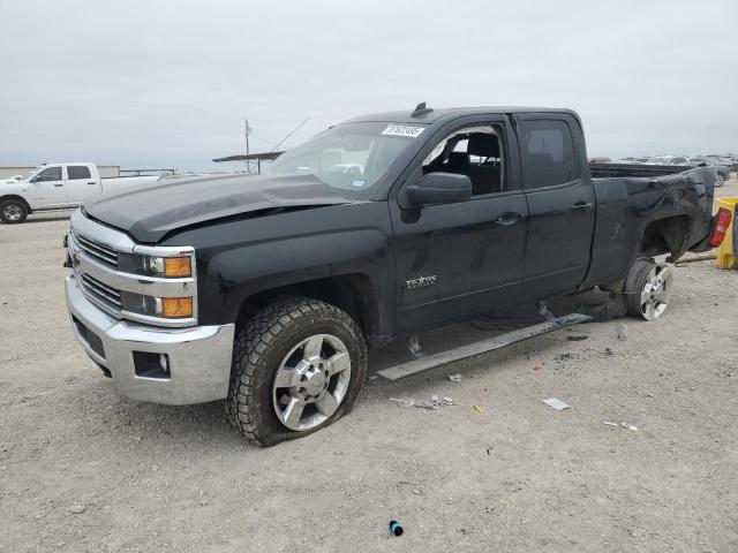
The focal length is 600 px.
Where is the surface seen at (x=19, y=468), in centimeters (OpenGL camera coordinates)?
(-192, -105, -328)

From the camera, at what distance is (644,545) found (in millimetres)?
2607

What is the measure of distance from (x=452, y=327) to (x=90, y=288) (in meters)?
3.23

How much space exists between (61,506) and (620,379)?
3717 millimetres

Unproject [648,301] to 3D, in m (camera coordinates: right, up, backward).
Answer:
(2.71, -0.24, -5.79)

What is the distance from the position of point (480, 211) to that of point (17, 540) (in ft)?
10.4

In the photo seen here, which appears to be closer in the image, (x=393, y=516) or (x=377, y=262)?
(x=393, y=516)

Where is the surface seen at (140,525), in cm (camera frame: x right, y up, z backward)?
(-107, -117, -280)

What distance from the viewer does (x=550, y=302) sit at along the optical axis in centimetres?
641

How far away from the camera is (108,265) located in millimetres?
3213

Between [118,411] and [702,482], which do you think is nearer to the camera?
[702,482]

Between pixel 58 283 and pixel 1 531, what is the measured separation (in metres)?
5.64

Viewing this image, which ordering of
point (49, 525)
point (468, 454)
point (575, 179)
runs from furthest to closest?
point (575, 179)
point (468, 454)
point (49, 525)

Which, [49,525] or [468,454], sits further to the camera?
[468,454]

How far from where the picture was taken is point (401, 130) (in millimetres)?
4105

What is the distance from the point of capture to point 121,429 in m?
3.69

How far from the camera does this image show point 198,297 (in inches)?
118

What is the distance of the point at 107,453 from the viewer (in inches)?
135

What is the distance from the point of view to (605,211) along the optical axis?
196 inches

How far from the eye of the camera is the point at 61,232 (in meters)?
14.1

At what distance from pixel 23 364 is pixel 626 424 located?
4475 millimetres

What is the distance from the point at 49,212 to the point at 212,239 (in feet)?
67.8

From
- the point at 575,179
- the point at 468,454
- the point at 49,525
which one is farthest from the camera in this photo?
the point at 575,179
